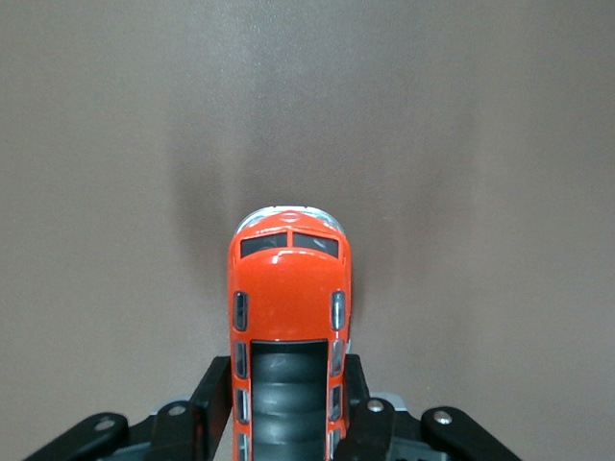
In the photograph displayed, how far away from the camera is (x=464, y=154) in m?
0.164

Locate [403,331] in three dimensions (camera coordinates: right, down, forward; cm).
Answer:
(4.4, 4.6, 17.5)

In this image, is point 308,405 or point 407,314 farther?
point 407,314

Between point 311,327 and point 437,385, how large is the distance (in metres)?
0.084

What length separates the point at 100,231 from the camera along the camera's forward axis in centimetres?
16.6

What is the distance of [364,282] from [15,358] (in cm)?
16.7

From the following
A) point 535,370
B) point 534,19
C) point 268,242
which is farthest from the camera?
point 535,370

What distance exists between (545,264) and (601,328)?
0.043 m

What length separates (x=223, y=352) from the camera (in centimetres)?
17.5

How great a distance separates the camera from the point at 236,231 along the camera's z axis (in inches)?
5.62

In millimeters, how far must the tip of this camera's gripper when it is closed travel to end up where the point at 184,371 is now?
51

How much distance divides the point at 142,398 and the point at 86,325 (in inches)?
1.72

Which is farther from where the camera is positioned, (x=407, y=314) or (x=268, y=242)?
(x=407, y=314)

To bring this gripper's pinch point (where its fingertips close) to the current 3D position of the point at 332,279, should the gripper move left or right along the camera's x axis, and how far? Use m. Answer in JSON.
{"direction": "right", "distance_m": 0.018}

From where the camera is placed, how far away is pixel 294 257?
134 millimetres

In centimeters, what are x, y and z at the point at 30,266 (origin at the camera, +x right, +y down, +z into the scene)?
(-12.7, 1.4, 16.7)

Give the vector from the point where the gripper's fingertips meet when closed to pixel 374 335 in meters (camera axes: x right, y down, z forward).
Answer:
(0.040, -0.015, 0.011)

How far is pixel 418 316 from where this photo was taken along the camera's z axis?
6.85 inches

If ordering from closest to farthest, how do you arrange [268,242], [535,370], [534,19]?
[268,242], [534,19], [535,370]

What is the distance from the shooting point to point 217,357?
16.0 centimetres

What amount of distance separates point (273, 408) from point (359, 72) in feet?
0.460

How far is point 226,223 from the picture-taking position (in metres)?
0.167

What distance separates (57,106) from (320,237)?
127 millimetres

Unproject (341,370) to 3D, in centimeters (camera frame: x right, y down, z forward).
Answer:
(1.2, 5.2, 14.4)

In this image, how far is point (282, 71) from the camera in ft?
0.522
